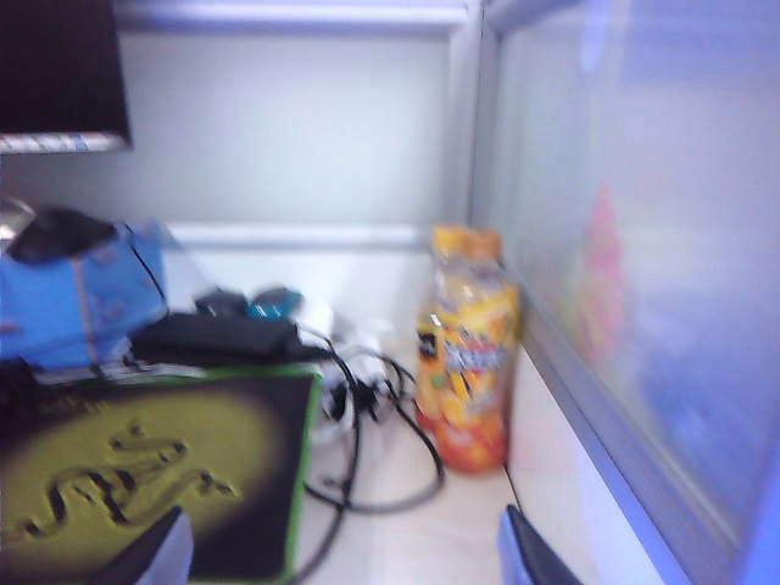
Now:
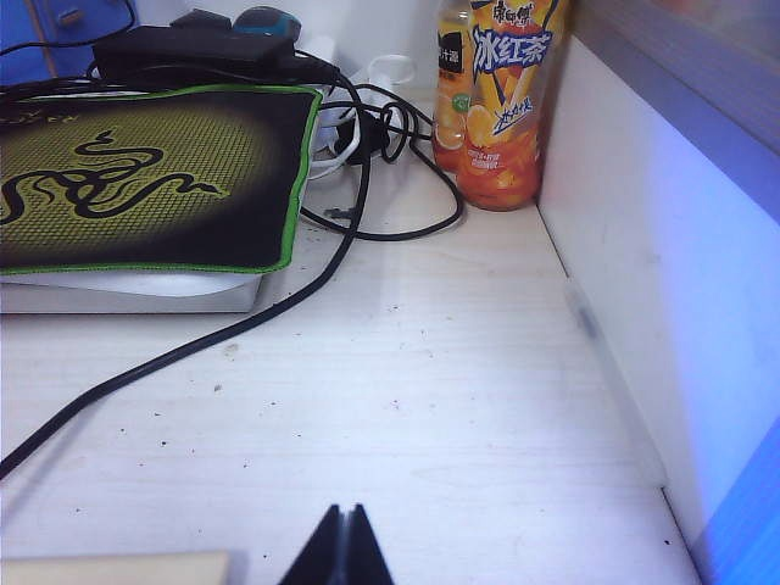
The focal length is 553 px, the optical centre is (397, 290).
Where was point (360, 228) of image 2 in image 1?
[351, 500]
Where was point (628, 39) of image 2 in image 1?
[559, 376]
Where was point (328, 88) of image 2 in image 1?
[326, 366]
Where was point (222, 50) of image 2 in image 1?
[240, 341]
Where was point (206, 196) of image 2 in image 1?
[223, 499]
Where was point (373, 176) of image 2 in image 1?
[364, 438]
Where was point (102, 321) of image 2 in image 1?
out of view
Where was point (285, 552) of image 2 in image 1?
out of view
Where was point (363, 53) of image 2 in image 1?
[356, 312]
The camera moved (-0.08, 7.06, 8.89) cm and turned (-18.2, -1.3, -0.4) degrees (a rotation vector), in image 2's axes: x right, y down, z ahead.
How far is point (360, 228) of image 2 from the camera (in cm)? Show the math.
Match in image 1: (351, 500)
Lens distortion: small
Corrected for the turn = (351, 500) rotated by (18.2, 1.3, 0.4) degrees = (365, 315)
Parallax in y = 315 − 228 = 87 px
Pixels from centre = 315 − 290 = 25 px
Depth = (focal length × move down − pixels from centre × move ahead) ÷ parallax = (553 × 7.06 − 25 × 8.89) ÷ 87 = (3904.18 − 222.25) ÷ 87 = 3681.93 ÷ 87 = 42.3 cm
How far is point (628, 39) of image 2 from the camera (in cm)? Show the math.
Match in image 1: (559, 376)
Lens distortion: small
Corrected for the turn = (559, 376) rotated by (18.2, 1.3, 0.4) degrees = (573, 200)
Parallax in y = 200 − 39 = 161 px
Pixels from centre = 200 − 290 = -90 px
Depth = (focal length × move down − pixels from centre × move ahead) ÷ parallax = (553 × 7.06 − (-90) × 8.89) ÷ 161 = (3904.18 − (-800.1)) ÷ 161 = 4704.28 ÷ 161 = 29.2 cm
